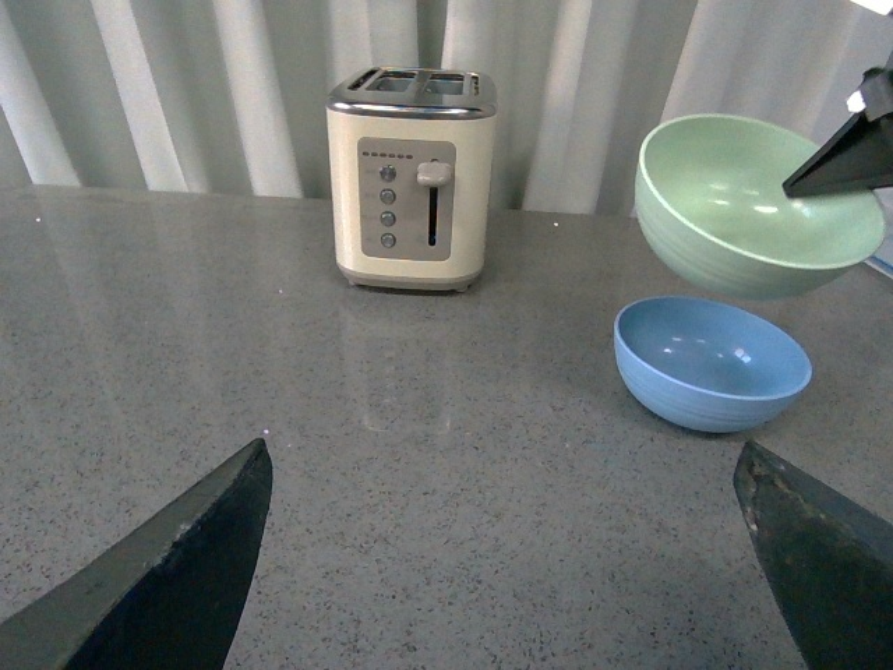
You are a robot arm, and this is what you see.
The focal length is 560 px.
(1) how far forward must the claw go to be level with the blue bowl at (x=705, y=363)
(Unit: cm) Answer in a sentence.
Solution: Along the gripper's pointing direction, the blue bowl at (x=705, y=363) lies ahead of the fingertips by 30.6cm.
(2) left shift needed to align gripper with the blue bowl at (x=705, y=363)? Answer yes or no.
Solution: No
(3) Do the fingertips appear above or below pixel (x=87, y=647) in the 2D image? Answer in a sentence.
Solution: In the 2D image, the fingertips are above pixel (x=87, y=647).
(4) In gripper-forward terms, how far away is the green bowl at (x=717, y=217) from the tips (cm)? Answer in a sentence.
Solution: The remaining forward travel before the fingers are even with the green bowl at (x=717, y=217) is 29.8cm.
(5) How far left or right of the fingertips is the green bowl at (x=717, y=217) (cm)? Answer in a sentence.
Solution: Lining my fingers up with the green bowl at (x=717, y=217) takes a sideways move of 18.0cm right.
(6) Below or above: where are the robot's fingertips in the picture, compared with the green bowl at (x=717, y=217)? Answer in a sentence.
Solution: In the picture, the robot's fingertips are below the green bowl at (x=717, y=217).
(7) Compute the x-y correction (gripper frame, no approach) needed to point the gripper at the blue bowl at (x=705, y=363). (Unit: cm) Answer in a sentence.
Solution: The sideways and vertical offset from the gripper's axis to the blue bowl at (x=705, y=363) is 20.3cm right and 17.1cm down.
